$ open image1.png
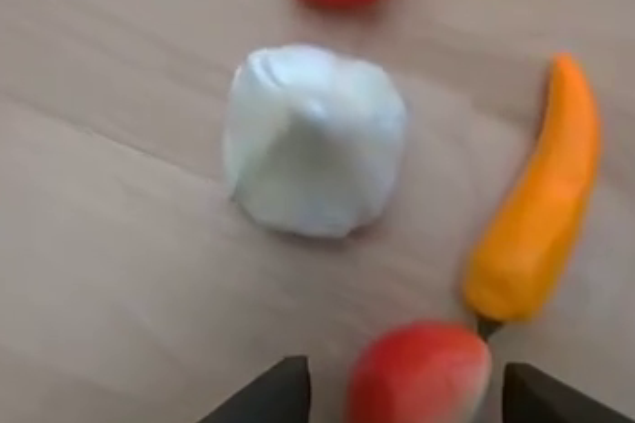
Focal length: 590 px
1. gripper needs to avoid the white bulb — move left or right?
right
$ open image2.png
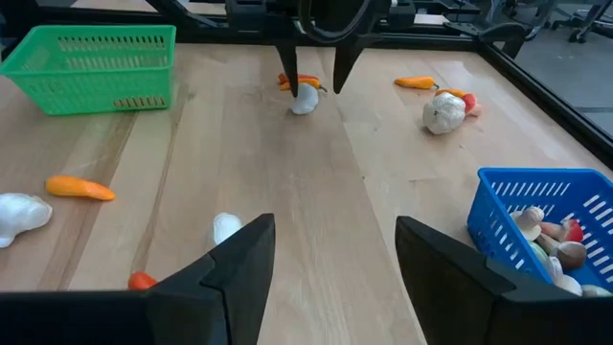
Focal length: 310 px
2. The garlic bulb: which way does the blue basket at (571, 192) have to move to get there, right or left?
left
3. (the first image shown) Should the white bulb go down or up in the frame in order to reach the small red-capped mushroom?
down
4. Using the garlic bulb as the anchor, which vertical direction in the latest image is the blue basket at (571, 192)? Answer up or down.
down
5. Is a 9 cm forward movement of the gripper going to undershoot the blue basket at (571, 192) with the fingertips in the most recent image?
yes
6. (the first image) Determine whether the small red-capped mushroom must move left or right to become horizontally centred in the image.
left
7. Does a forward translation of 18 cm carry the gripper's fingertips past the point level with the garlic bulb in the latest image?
no
